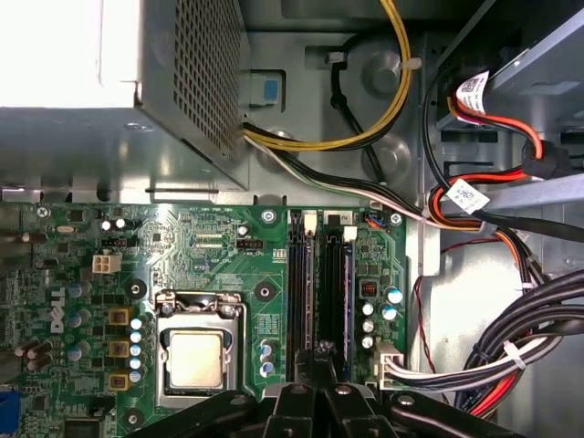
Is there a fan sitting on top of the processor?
No, the processor is uncovered, with no fan on it.

depth of point [526, 307]
6.0in.

Does the power supply at pixel [56, 46] lie farther from the camera than point [154, 286]? Reply YES or NO.
NO.

Of point [564, 313] and point [127, 370], which is a longer way from the camera?
Point [127, 370].

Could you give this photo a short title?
Inside an open desktop computer

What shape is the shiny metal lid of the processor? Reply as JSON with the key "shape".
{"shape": "square"}

Give the depth of point [516, 162] relative to the camera.
8.3in.

